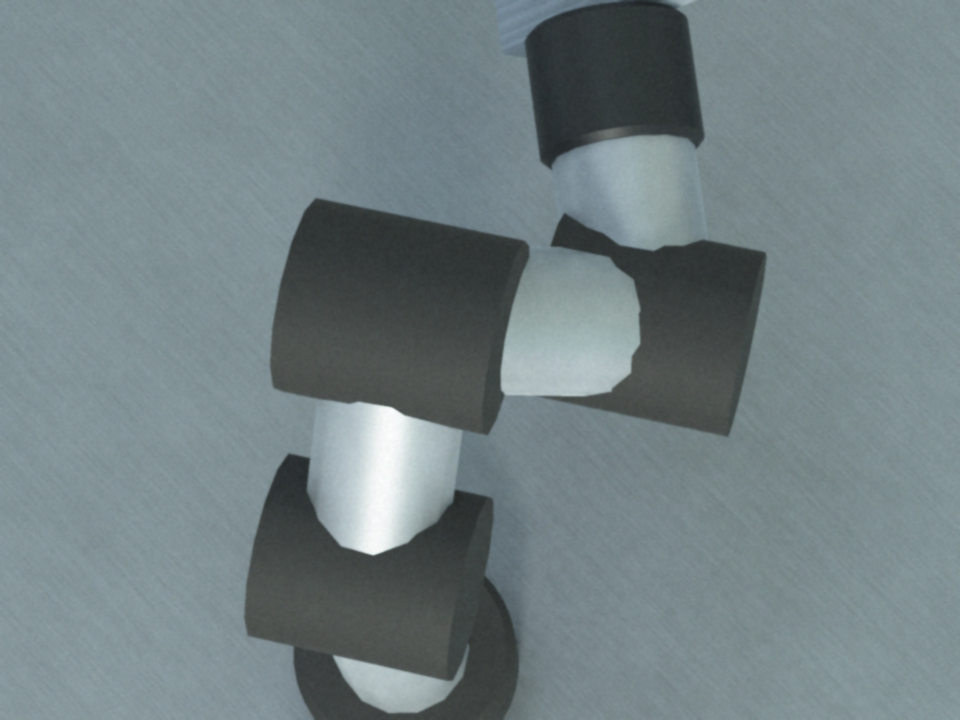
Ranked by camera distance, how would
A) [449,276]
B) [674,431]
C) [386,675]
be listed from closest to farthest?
[449,276], [386,675], [674,431]

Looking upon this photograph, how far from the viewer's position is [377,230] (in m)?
1.12

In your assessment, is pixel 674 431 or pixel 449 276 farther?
pixel 674 431

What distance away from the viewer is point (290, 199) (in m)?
1.44

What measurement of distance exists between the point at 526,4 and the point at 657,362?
17.1 centimetres

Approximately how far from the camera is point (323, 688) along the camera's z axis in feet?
4.35

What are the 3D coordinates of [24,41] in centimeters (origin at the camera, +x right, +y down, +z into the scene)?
(-22.3, -15.6, 147.3)

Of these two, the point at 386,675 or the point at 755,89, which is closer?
the point at 386,675

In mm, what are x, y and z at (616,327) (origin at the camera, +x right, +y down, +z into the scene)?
(53, -13, 1159)

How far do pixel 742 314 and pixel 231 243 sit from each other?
35.1 cm

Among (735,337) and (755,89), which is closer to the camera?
(735,337)

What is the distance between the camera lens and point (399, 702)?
51.15 inches

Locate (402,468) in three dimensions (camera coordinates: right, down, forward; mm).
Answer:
(-29, 41, 1139)

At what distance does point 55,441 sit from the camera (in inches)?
55.38

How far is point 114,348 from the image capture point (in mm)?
1419

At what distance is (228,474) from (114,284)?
111 mm

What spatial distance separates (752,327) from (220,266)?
1.053 ft

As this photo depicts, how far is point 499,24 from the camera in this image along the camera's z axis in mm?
1249

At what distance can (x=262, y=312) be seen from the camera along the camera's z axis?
142.0 cm

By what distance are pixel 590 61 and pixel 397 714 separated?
0.31m

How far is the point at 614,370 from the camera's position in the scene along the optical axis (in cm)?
116.6

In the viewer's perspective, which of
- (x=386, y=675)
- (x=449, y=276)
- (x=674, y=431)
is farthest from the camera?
(x=674, y=431)

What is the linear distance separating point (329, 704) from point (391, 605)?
18.1 cm
